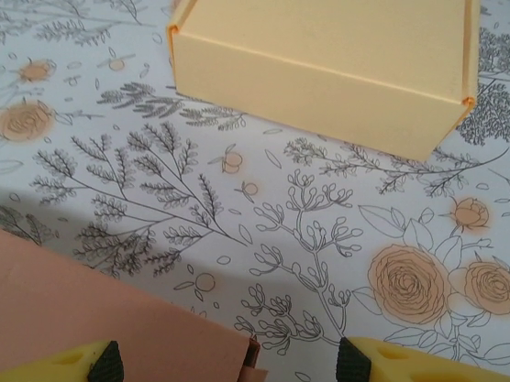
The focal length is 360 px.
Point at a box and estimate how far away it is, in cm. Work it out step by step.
Location: (373, 73)
Edge pixels: (175, 80), (476, 80)
Span in the image = 476 - 175 = 301 px
Real span ≈ 15.2 cm
Depth = focal length × real span / span in the image = 360 × 15.2 / 301 = 18.2 cm
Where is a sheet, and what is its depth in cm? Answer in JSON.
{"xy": [304, 240], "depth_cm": 17.8}
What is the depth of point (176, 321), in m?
0.097
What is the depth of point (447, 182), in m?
0.195
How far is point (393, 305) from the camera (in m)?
0.166
